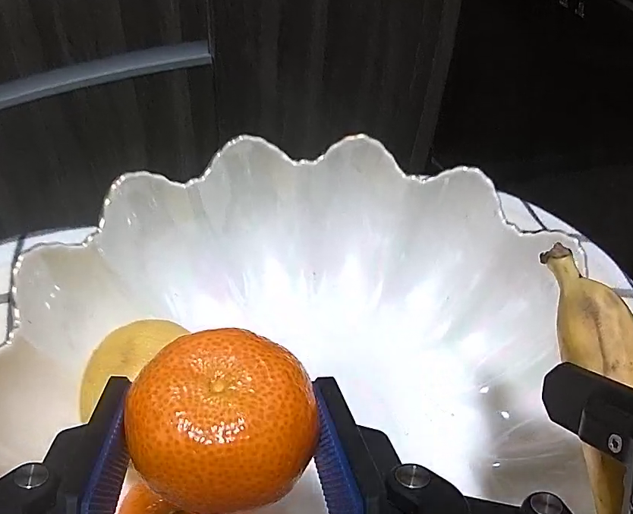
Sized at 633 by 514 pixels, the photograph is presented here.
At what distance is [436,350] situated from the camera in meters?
0.238

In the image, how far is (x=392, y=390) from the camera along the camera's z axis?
223mm

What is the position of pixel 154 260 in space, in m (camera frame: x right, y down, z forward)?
(-0.079, 0.001, 0.220)

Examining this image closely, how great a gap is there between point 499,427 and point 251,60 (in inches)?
23.91

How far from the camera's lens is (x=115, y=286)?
205 mm

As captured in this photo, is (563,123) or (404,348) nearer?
(404,348)

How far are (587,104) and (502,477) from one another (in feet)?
1.654

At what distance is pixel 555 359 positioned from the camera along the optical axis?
0.682 feet

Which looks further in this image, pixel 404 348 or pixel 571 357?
pixel 404 348

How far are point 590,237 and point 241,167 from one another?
53.2cm

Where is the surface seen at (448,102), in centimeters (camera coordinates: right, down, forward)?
(24.5, -27.4, 78.7)

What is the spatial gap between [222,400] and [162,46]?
2.039 feet

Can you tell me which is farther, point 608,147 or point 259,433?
point 608,147

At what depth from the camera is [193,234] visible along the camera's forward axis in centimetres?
23.1

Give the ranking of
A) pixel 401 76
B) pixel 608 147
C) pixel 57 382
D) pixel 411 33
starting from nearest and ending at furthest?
pixel 57 382 < pixel 608 147 < pixel 411 33 < pixel 401 76

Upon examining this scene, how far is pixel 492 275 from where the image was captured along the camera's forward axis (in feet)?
0.771

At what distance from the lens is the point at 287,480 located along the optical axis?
9.4cm

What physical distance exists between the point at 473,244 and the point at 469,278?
1.8cm

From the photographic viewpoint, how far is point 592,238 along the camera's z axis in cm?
56.0

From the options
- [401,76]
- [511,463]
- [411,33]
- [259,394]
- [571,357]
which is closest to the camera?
[259,394]

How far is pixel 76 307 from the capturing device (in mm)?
188

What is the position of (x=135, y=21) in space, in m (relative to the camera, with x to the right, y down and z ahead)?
(-0.230, -0.323, 0.540)

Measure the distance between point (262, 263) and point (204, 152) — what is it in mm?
543
